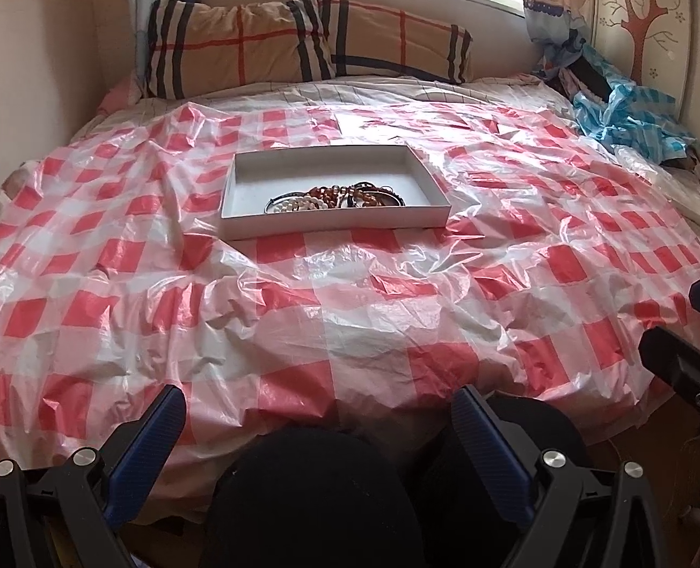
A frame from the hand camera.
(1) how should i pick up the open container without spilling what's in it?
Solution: keep it level and lift gently
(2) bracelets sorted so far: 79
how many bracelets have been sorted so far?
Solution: 79 bracelets have been sorted so far.
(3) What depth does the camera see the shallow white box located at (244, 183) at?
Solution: 0.478m.
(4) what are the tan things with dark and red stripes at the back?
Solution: pillows
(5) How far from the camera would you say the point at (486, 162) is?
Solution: 0.546m.
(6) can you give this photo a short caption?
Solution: beaded jewelry on a covered bed
